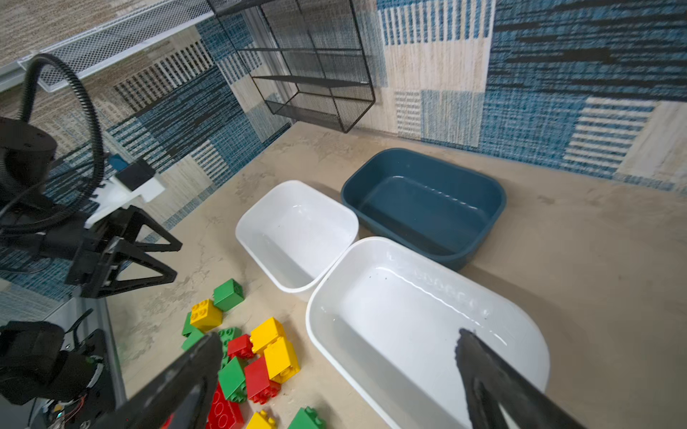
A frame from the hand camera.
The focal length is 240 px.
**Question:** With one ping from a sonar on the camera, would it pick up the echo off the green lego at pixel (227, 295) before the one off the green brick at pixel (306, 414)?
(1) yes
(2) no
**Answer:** 2

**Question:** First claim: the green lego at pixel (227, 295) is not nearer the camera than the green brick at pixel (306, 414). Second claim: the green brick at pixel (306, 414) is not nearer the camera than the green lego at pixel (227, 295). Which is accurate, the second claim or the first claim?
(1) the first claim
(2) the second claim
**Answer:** 1

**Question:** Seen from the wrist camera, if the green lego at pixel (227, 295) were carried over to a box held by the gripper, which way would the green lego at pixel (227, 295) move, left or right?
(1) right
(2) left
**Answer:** 1

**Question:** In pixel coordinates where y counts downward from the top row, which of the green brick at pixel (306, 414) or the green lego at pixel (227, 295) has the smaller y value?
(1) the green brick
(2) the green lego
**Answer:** 2

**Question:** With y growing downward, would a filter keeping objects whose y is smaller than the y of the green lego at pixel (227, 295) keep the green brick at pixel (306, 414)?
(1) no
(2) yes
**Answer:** 1

